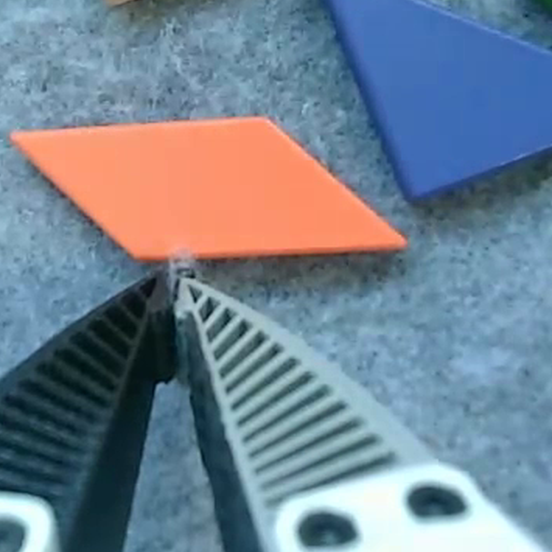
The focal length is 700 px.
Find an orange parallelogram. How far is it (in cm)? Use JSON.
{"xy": [207, 185], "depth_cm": 12.6}
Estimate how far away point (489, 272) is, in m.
0.129
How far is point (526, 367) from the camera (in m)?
0.127
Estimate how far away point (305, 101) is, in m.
0.134
